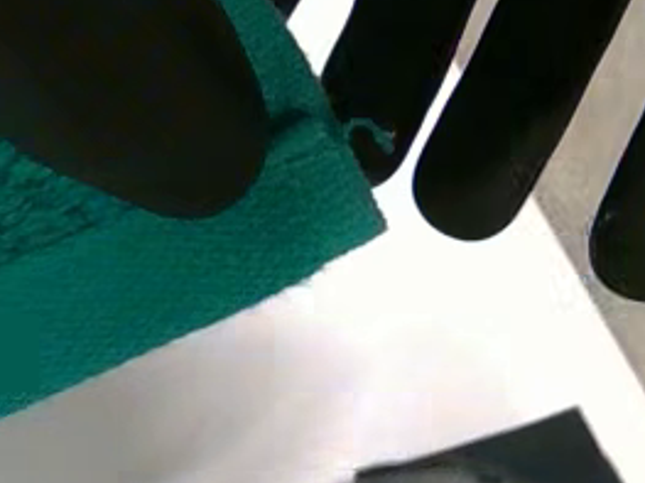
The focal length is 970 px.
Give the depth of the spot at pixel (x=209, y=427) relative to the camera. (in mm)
263 mm.

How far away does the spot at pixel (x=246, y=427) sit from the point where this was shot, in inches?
10.8 in.

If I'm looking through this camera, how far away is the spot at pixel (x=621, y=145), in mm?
559 mm.

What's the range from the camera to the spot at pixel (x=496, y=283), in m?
0.471 m.

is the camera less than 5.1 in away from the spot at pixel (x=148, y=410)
No.

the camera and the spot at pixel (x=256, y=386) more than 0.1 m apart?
Yes.

